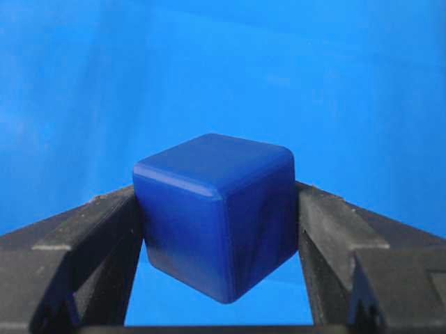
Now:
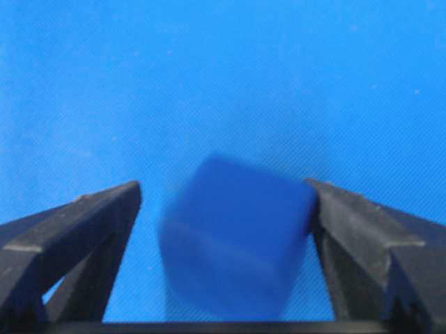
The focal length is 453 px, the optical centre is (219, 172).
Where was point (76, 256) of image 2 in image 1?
on the gripper
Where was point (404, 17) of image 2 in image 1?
[293, 108]
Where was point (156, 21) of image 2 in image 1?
[184, 97]
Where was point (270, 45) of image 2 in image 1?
[233, 113]
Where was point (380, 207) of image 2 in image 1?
on the gripper
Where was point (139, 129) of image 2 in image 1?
[172, 140]
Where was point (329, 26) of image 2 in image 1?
[260, 108]
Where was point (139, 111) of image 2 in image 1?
[173, 133]
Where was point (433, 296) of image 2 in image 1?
on the gripper
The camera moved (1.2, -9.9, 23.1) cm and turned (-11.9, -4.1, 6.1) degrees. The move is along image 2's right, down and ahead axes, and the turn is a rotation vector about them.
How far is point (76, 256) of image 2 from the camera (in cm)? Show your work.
Same point in image 1: it moves with the camera, so can't triangulate
Depth ≈ 10.4 cm
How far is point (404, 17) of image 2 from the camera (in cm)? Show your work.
Same point in image 1: (293, 108)
Lens distortion: small
Without the rotation = (293, 108) rotated by (11.9, 4.1, -6.1) degrees = (319, -4)
Disparity in x = 319 - 404 = -85 px
Pixels from centre = 319 - 219 = 100 px
Depth = (focal length × move right - pixels from centre × move ahead) / disparity = (453 × 1.2 - 100 × 23.1) / (-85) = (543.6 - 2310) / (-85) = -1766.4 / (-85) = 20.8 cm
